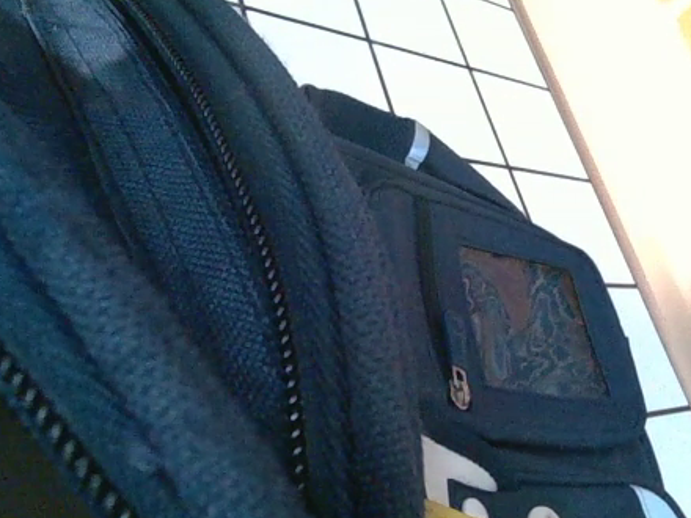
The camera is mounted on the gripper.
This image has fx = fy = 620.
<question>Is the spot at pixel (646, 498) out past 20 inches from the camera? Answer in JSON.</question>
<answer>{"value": false}</answer>
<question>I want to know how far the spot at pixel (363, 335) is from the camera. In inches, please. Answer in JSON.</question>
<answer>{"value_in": 3.1}</answer>
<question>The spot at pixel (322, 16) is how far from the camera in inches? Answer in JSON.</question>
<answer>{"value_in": 17.9}</answer>
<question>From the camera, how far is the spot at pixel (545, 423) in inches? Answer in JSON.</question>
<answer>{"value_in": 11.0}</answer>
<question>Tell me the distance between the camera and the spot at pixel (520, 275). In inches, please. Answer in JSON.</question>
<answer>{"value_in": 12.9}</answer>
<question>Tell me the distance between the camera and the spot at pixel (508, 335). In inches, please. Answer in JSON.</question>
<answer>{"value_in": 11.9}</answer>
